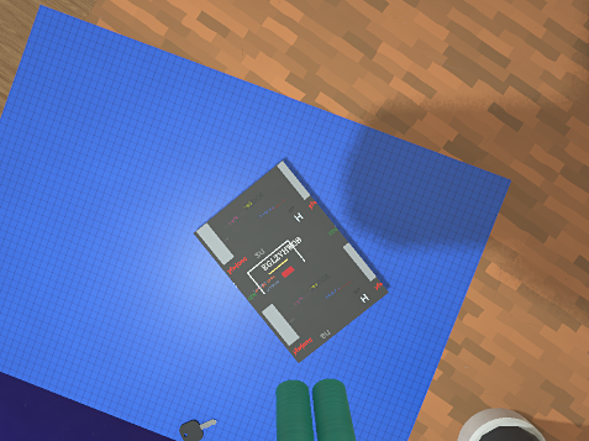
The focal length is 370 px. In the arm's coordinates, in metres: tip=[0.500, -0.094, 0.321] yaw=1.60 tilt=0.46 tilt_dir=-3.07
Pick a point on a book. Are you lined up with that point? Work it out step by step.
Book: pixel (290, 262)
Where the gripper would land: (292, 258)
Gap right in the picture: about -0.001 m
Gap up in the picture: about -0.005 m
Picture right, in the arm's axes = (cos(yaw), sin(yaw)) = (cos(1.60), sin(1.60)) = (-0.029, 1.000)
Picture up, in the arm's axes = (-sin(yaw), cos(yaw)) = (-1.000, -0.029)
Move = gap right * picture right + gap up * picture up = -0.001 * (-0.029, 1.000) + (-0.005) * (-1.000, -0.029) = (0.005, -0.001) m
Target = tip + move = (0.500, -0.094) + (0.005, -0.001) = (0.505, -0.095) m
Length of the move = sqrt(0.005^2 + (-0.001)^2) = 0.005 m
Lined up (within 0.02 m)? 0.005 < 0.02, so yes
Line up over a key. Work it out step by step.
Key: pixel (194, 429)
Where the gripper would land: (292, 258)
Gap right in the picture: about -0.117 m
Gap up in the picture: about -0.193 m
Picture right, in the arm's axes = (cos(yaw), sin(yaw)) = (cos(1.60), sin(1.60)) = (-0.029, 1.000)
Picture up, in the arm's axes = (-sin(yaw), cos(yaw)) = (-1.000, -0.029)
Move = gap right * picture right + gap up * picture up = -0.117 * (-0.029, 1.000) + (-0.193) * (-1.000, -0.029) = (0.196, -0.111) m
Target = tip + move = (0.500, -0.094) + (0.196, -0.111) = (0.696, -0.205) m
Length of the move = sqrt(0.196^2 + (-0.111)^2) = 0.225 m
Lined up before moving (within 0.02 m)? 0.225 >= 0.02, so no
